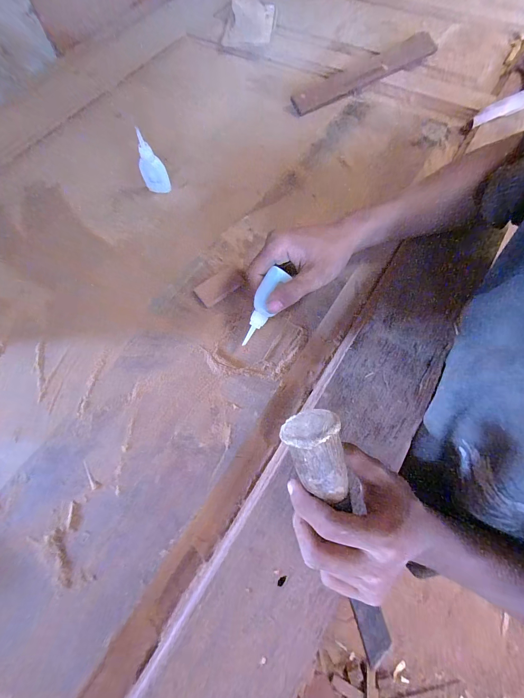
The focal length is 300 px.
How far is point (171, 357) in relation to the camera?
13.25 inches

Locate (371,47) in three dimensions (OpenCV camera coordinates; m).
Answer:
(0.203, -0.561, 0.559)

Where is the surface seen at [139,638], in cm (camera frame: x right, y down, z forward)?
(-10.0, 23.6, 24.5)

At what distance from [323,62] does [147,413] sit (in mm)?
672

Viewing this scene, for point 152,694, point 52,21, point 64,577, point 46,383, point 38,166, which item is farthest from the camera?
point 52,21

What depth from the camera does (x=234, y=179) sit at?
438 millimetres

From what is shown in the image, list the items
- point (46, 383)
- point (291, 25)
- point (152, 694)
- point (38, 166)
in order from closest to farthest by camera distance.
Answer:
point (152, 694) < point (46, 383) < point (38, 166) < point (291, 25)

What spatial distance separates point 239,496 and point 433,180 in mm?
392

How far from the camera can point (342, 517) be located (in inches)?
8.02

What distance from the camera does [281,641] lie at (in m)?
0.23

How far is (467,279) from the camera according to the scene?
1.058 ft

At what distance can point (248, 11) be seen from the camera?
606 mm

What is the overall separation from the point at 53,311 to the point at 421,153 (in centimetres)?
56.9

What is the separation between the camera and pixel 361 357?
0.32 m

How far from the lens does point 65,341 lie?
1.152ft

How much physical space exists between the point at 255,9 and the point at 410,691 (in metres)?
2.00

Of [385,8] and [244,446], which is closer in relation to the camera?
[244,446]

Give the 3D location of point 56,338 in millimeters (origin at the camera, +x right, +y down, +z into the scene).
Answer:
(-242, -12, 354)

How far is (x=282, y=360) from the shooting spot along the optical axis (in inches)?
12.88

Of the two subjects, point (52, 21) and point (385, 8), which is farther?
point (52, 21)

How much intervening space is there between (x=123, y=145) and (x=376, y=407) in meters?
0.55

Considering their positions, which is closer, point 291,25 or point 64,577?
point 64,577

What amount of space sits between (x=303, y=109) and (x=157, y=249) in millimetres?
359
